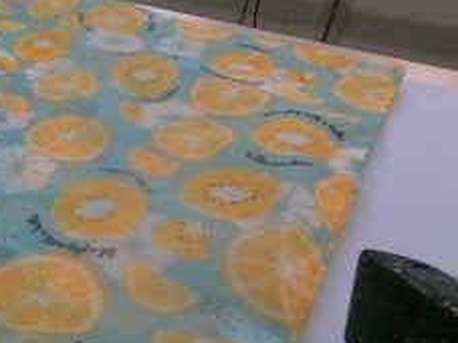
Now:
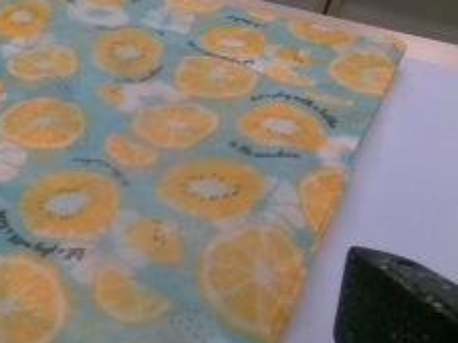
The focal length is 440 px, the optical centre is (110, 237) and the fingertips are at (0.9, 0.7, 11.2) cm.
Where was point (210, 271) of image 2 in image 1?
[236, 266]
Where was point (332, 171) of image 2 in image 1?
[344, 178]
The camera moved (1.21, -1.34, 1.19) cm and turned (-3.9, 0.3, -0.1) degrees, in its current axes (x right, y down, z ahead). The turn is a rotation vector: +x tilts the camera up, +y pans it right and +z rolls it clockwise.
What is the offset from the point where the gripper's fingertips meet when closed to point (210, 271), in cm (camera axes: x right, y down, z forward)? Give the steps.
Match in image 1: (236, 266)
Lens distortion: small
Without the rotation = (236, 266) rotated by (3.9, -0.3, 0.1) degrees = (233, 236)
Parallax in y = 236 - 271 = -35 px
Pixels from centre = 236 - 237 = -1 px
Depth = (focal length * move down - pixels from centre * move ahead) / parallax = (440 * (-1.34) - (-1) * 1.19) / (-35) = (-589.6 - (-1.19)) / (-35) = -588.41 / (-35) = 16.8 cm
Right of the camera = (x - centre x) * depth / focal length = (210 - 110) * 16.8 / 440 = 3.8 cm
Down from the camera = (y - centre y) * depth / focal length = (271 - 237) * 16.8 / 440 = 1.3 cm
From the fingertips = (right, down, depth) - fingertips = (3.8, 1.3, 16.8) - (0.9, 0.7, 11.2) = (2.9, 0.6, 5.6) cm
Between the fingers? no
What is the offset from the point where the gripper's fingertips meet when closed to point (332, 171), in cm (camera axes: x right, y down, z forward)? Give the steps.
Match in image 1: (344, 178)
Lens distortion: small
Without the rotation = (344, 178) rotated by (3.9, -0.3, 0.1) degrees = (344, 148)
Parallax in y = 148 - 171 = -23 px
Pixels from centre = 148 - 237 = -89 px
Depth = (focal length * move down - pixels from centre * move ahead) / parallax = (440 * (-1.34) - (-89) * 1.19) / (-23) = (-589.6 - (-105.91)) / (-23) = -483.69 / (-23) = 21.0 cm
Right of the camera = (x - centre x) * depth / focal length = (332 - 110) * 21.0 / 440 = 10.6 cm
Down from the camera = (y - centre y) * depth / focal length = (171 - 237) * 21.0 / 440 = -3.1 cm
From the fingertips = (right, down, depth) - fingertips = (10.6, -3.1, 21.0) - (0.9, 0.7, 11.2) = (9.7, -3.8, 9.8) cm
Between the fingers? no
